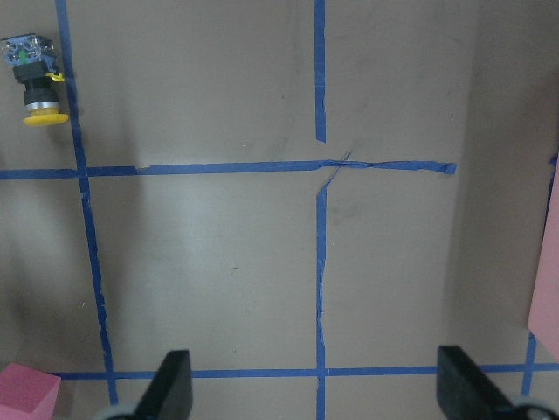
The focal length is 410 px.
| TCP aim correction toward the pink cube at (28, 389) (cm; use signs: + is right and down) | -28.5, +16.0 |
| remaining stroke from the gripper tips to the pink cube at (28, 389) (cm) | 25.3 |
